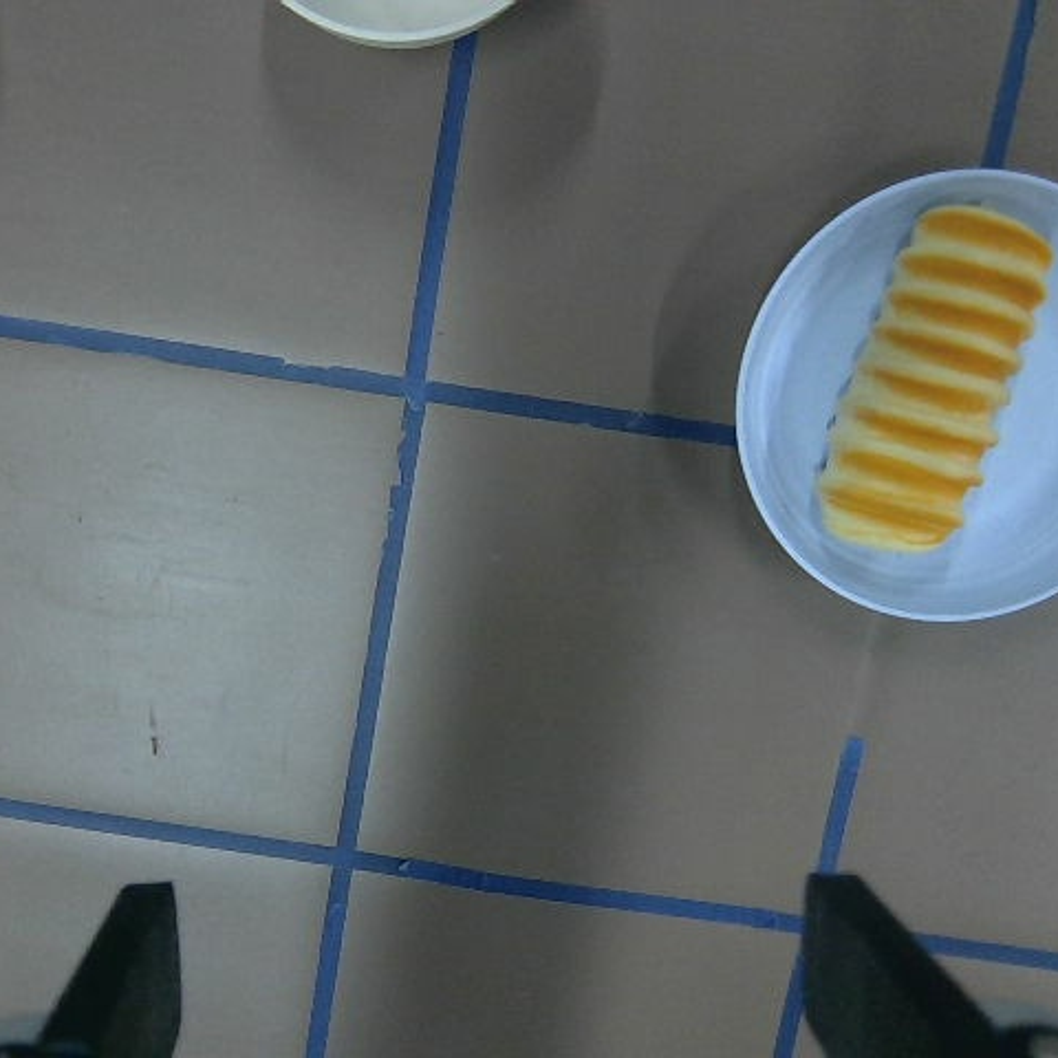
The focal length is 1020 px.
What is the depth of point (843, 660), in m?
0.499
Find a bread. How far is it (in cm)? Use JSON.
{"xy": [911, 435], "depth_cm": 43.7}
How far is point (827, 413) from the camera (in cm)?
47.7
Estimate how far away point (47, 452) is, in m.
0.492
